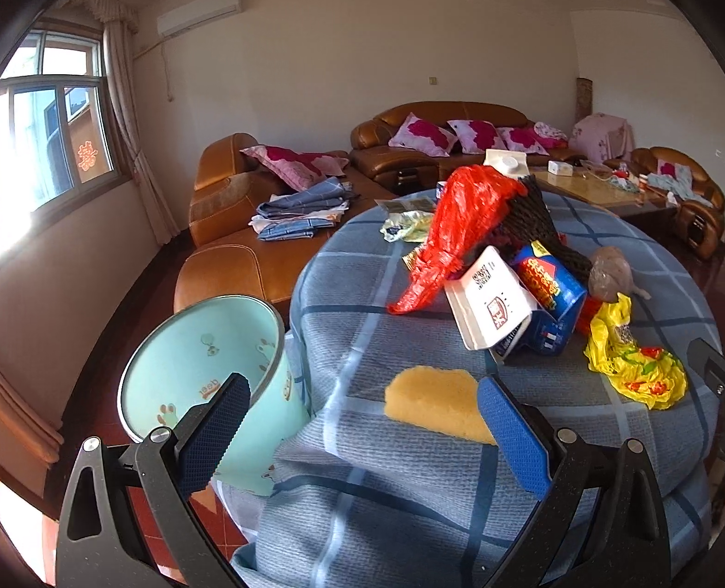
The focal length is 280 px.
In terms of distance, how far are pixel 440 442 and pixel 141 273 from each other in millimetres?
2447

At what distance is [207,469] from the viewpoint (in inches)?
2.70

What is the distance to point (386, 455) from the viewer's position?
151mm

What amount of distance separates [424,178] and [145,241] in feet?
7.549

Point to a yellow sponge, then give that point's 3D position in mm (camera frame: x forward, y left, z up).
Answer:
(432, 402), at (145, -38, -59)

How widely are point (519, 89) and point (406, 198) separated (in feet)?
10.790

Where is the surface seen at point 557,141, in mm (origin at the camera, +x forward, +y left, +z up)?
(2009, -1903, 1505)

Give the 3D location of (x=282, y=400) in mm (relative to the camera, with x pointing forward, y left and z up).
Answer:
(249, 75, -100)

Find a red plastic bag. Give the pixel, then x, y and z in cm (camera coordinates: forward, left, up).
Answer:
(460,225), at (21.1, -7.7, 5.4)

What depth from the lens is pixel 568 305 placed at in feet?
0.508

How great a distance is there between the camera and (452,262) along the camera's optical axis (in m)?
0.208

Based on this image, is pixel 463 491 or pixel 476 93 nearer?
pixel 463 491

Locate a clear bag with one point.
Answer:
[610, 273]

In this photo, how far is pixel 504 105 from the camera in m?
2.363

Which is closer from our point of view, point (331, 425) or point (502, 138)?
point (331, 425)

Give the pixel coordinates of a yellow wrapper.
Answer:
(635, 363)

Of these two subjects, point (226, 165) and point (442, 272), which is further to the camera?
point (226, 165)

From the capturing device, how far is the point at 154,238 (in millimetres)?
2034

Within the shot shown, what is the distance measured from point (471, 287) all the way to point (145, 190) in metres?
2.679

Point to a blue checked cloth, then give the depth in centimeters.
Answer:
(409, 501), 16.4 centimeters

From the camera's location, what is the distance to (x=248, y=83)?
185.6 cm

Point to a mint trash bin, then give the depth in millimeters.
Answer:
(201, 363), 356 millimeters

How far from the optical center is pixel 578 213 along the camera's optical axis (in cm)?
38.8
